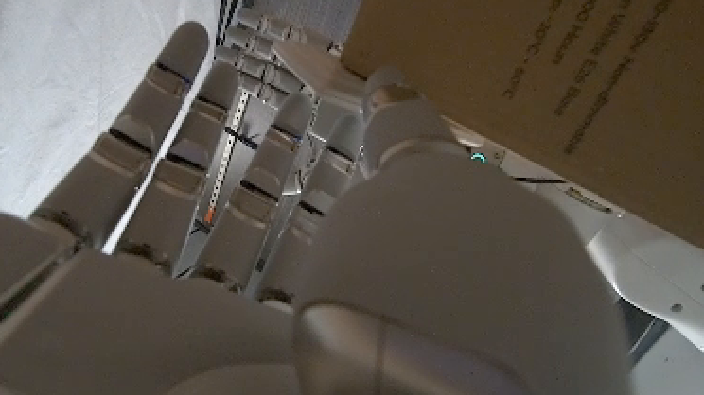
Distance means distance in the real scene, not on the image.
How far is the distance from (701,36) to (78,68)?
809 millimetres

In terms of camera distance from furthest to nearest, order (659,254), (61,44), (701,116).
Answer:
(61,44)
(659,254)
(701,116)

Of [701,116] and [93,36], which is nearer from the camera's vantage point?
[701,116]

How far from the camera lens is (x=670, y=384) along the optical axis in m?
1.82

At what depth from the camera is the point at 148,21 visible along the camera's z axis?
2.521 ft

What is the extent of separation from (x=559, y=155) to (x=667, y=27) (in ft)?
0.13

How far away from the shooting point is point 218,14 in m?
0.97

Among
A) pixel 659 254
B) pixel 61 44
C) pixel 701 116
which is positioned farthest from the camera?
pixel 61 44

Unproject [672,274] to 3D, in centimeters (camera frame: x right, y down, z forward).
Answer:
(23.7, 5.3, 38.0)

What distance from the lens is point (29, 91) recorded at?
0.59 m

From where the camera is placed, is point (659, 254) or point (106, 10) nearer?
point (659, 254)

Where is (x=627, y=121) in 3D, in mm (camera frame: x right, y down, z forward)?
(75, -20, 135)

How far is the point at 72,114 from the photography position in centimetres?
69.3

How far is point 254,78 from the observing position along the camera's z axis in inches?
15.75

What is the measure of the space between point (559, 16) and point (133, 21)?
2.669ft

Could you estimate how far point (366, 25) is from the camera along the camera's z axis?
160 millimetres

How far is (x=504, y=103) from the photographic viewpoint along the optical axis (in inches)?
5.78

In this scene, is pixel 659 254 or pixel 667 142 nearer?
pixel 667 142

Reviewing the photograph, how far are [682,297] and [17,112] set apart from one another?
840 millimetres

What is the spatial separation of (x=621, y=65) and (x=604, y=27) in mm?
11

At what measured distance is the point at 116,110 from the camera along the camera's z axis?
0.79m

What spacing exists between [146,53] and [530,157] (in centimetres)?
85.6

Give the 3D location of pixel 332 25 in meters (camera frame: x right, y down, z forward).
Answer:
(-0.104, -0.735, 1.922)
